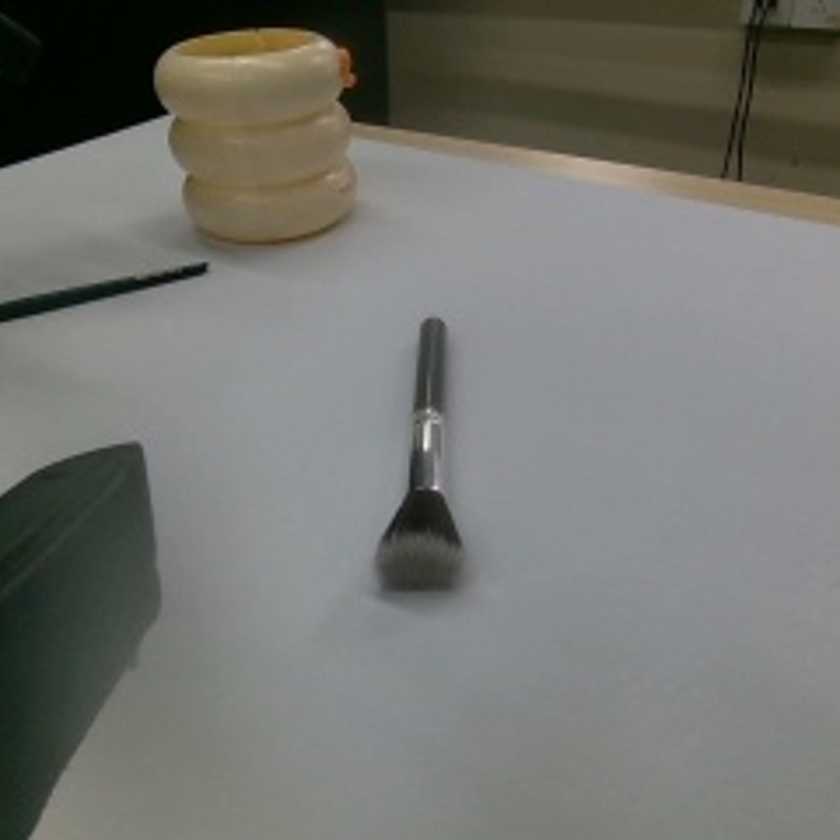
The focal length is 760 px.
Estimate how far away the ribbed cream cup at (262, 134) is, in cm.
41.9
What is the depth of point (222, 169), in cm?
40.4
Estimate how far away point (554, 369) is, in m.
0.314
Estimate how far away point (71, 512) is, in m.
0.073
